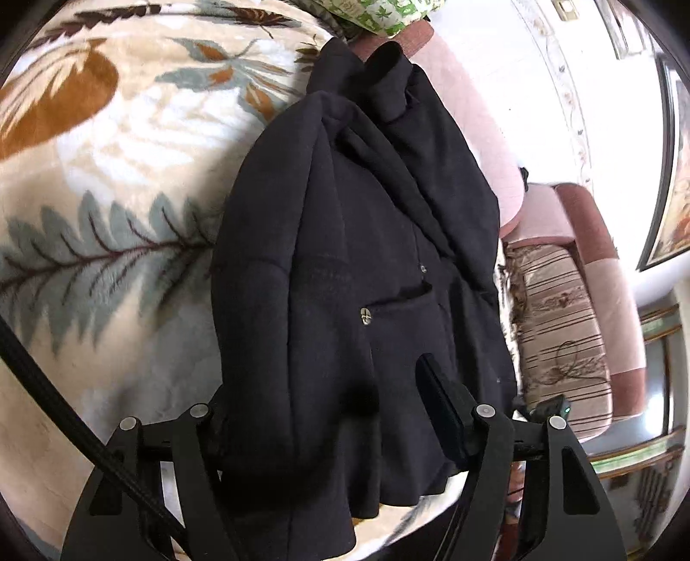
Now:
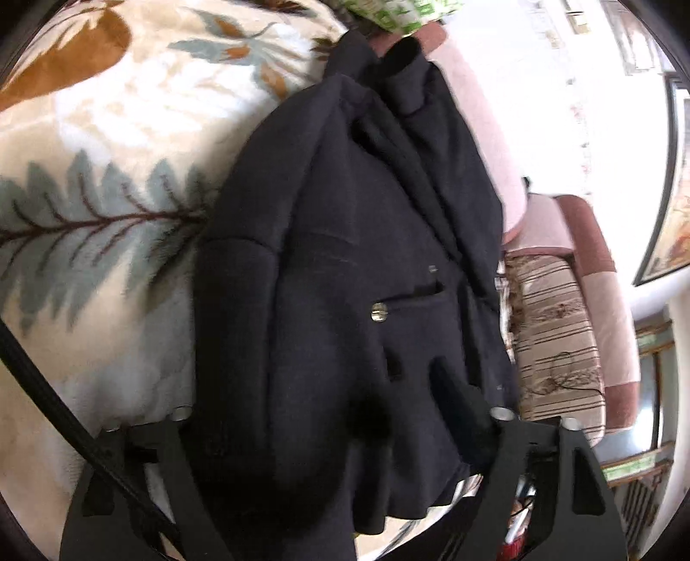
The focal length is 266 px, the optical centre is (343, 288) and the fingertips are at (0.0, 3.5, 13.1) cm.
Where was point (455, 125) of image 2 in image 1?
[441, 125]
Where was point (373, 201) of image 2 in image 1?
[357, 212]
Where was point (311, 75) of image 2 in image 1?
[296, 89]
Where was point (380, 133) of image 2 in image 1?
[363, 144]
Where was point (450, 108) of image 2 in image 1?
[435, 109]
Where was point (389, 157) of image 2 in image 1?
[374, 165]
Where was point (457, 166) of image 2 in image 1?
[444, 166]
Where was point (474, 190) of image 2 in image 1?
[464, 187]
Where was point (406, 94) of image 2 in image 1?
[389, 100]
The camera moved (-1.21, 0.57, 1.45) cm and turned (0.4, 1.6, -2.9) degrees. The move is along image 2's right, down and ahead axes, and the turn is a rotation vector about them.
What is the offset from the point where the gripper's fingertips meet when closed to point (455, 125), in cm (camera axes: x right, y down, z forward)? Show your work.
In image 1: (441, 125)
Lens distortion: too large to triangulate
Estimated depth ≈ 22.0 cm
Right of the camera ≈ 11.6 cm
Down from the camera ≈ -16.9 cm
From the fingertips = (right, down, depth) − fingertips = (11.6, -16.9, 22.0) − (0.0, 3.5, 13.1) = (11.6, -20.4, 8.9) cm
Between the fingers? no
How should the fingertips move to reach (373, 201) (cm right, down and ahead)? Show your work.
In image 1: (357, 212)
Lens distortion: small
Corrected for the turn = (357, 212) rotated by (-0.4, -1.6, 2.9) degrees = (353, 215)
Disparity in x = 353 − 373 = -20 px
Pixels from centre = 353 − 343 = 10 px
Depth = (focal length × move right − pixels from centre × move ahead) ÷ disparity = (266 × (-1.21) − 10 × 1.45) ÷ (-20) = (-321.86 − 14.5) ÷ (-20) = -336.36 ÷ (-20) = 16.8 cm
Right of the camera ≈ 2.0 cm
Down from the camera ≈ -5.8 cm
From the fingertips = (right, down, depth) − fingertips = (2.0, -5.8, 16.8) − (0.0, 3.5, 13.1) = (2.0, -9.3, 3.7) cm
Between the fingers? no
